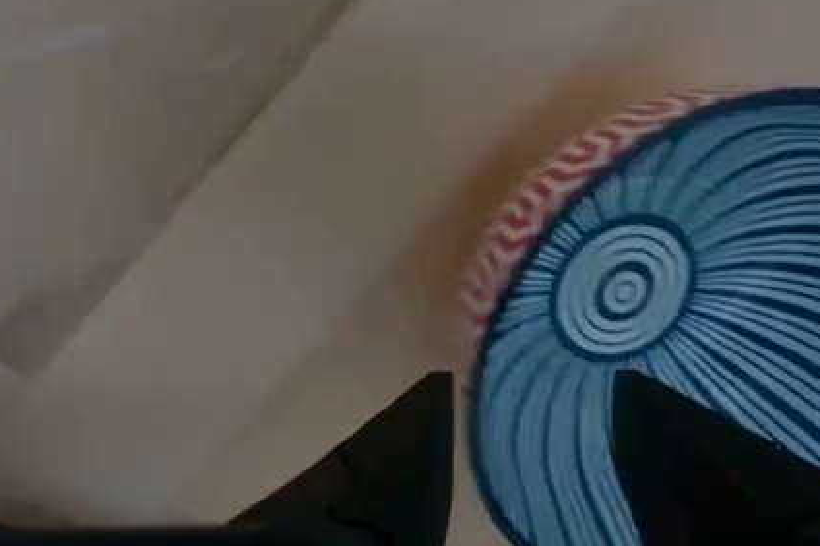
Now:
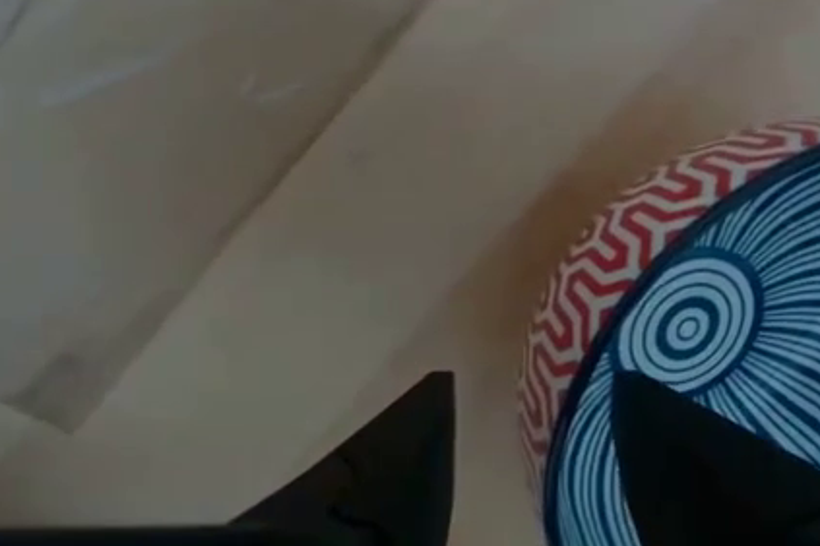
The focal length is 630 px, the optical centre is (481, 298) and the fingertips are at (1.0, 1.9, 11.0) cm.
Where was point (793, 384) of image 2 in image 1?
[726, 341]
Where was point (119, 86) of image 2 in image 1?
[79, 49]
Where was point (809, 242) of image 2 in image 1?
[735, 208]
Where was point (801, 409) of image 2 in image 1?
[736, 366]
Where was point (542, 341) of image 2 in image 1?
[482, 303]
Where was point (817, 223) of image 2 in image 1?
[741, 189]
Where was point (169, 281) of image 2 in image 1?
[127, 236]
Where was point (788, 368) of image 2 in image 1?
[719, 327]
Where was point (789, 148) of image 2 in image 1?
[673, 113]
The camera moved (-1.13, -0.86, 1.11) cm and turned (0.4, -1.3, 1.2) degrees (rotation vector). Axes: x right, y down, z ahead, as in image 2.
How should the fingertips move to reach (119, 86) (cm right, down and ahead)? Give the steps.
Same point in image 1: (79, 49)
Lens distortion: small
With the camera's turn undone = (79, 49) rotated by (-0.4, 1.3, -1.2) degrees = (95, 66)
Shift in x = 95 - 119 = -24 px
Pixels from centre = 95 - 481 = -386 px
Depth = (focal length * move right - pixels from centre * move ahead) / shift = (630 * (-1.13) - (-386) * 1.11) / (-24) = (-711.9 - (-428.46)) / (-24) = -283.44 / (-24) = 11.8 cm
Right of the camera = (x - centre x) * depth / focal length = (119 - 481) * 11.8 / 630 = -6.8 cm
Down from the camera = (y - centre y) * depth / focal length = (86 - 298) * 11.8 / 630 = -4.0 cm
Offset = (right, down, depth) - fingertips = (-6.8, -4.0, 11.8) - (1.0, 1.9, 11.0) = (-7.8, -5.9, 0.8) cm
If I closed now, would that point be between the fingertips? no
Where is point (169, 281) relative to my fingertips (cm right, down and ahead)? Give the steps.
Same point in image 1: (127, 236)
Lens distortion: small
With the camera's turn undone = (127, 236) rotated by (-0.4, 1.3, -1.2) degrees = (145, 248)
Shift in y = 248 - 281 = -33 px
Pixels from centre = 248 - 298 = -50 px
Depth = (focal length * move down - pixels from centre * move ahead) / shift = (630 * (-0.86) - (-50) * 1.11) / (-33) = (-541.8 - (-55.5)) / (-33) = -486.3 / (-33) = 14.7 cm
Right of the camera = (x - centre x) * depth / focal length = (169 - 481) * 14.7 / 630 = -7.3 cm
Down from the camera = (y - centre y) * depth / focal length = (281 - 298) * 14.7 / 630 = -0.4 cm
Offset = (right, down, depth) - fingertips = (-7.3, -0.4, 14.7) - (1.0, 1.9, 11.0) = (-8.3, -2.3, 3.7) cm
If I closed now, would that point be between the fingertips? no
